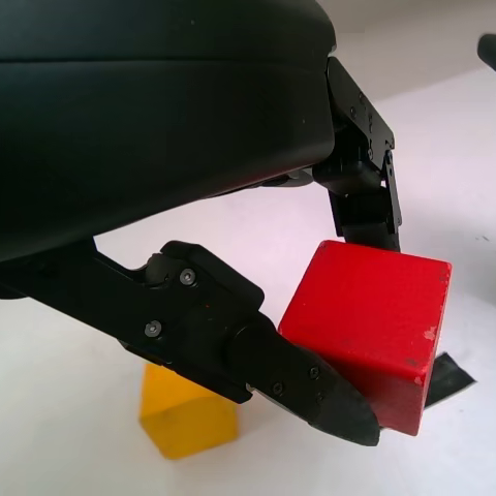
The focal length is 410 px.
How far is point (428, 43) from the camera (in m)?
0.613
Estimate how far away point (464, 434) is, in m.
0.212
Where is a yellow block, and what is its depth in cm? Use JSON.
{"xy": [187, 419], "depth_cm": 22.3}
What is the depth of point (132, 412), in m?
0.268
